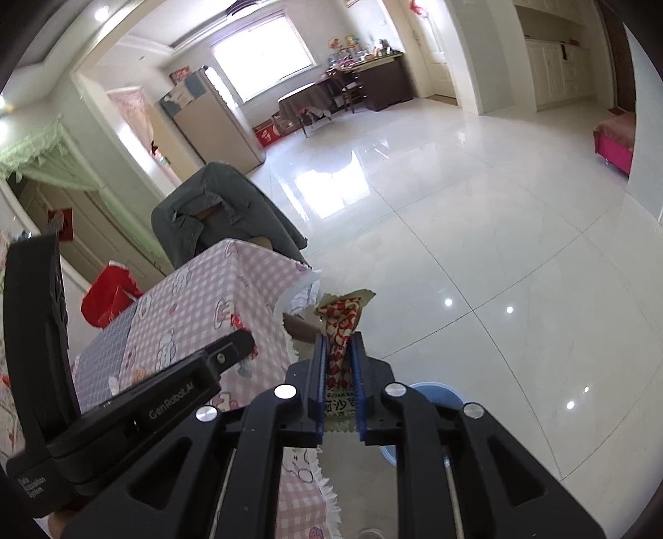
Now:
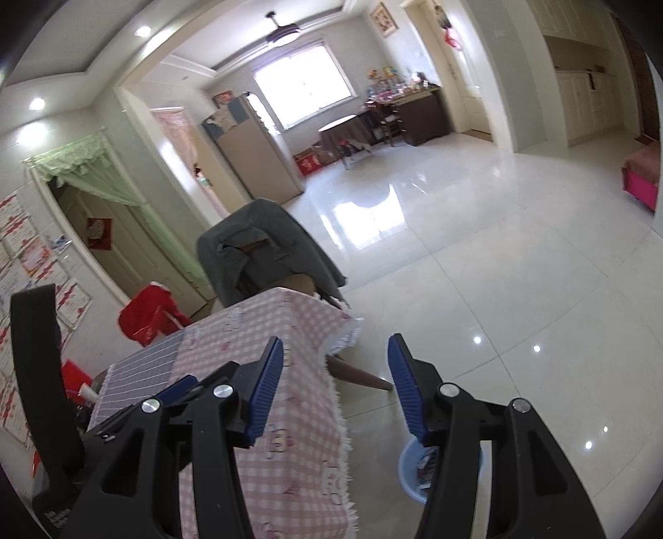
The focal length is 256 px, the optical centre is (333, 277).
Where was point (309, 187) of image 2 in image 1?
[269, 157]
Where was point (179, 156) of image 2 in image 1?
[136, 136]
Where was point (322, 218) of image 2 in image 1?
[282, 186]
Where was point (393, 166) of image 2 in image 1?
[354, 131]
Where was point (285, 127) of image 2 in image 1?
[244, 99]
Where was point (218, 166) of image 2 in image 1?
[176, 142]
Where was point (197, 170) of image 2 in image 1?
[154, 148]
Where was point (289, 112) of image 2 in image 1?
[248, 84]
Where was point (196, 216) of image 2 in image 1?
[154, 194]
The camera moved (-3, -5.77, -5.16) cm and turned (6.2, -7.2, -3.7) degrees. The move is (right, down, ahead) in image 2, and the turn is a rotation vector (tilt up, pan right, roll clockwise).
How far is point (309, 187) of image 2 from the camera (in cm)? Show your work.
Match in image 1: (269, 157)
Lens distortion: too large to triangulate
Depth ~ 372.0 cm
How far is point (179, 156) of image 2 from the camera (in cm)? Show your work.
Match in image 1: (136, 136)
Lens distortion: too large to triangulate
Depth ~ 196.7 cm
